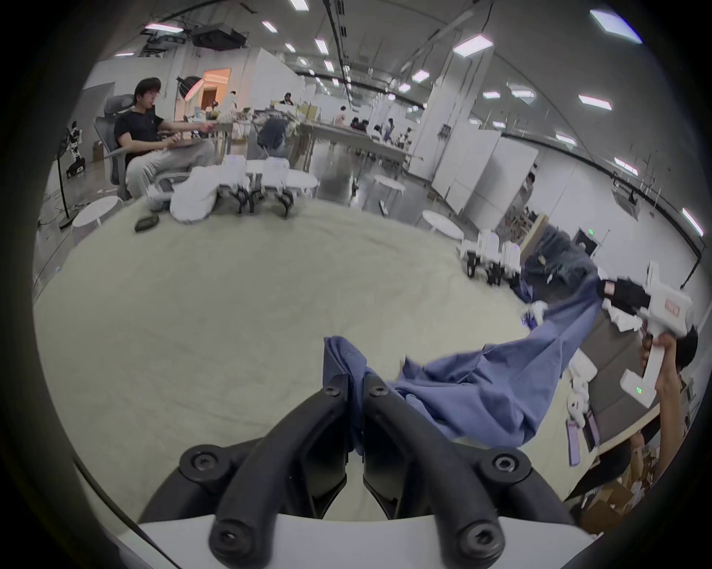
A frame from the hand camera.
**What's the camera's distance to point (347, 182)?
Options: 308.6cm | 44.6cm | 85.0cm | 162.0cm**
308.6cm

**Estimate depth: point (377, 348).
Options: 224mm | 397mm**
397mm

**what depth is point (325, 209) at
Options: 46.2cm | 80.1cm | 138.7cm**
80.1cm

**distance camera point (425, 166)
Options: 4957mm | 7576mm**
4957mm

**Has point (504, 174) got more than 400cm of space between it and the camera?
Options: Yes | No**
No

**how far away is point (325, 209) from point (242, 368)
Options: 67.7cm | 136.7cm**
67.7cm

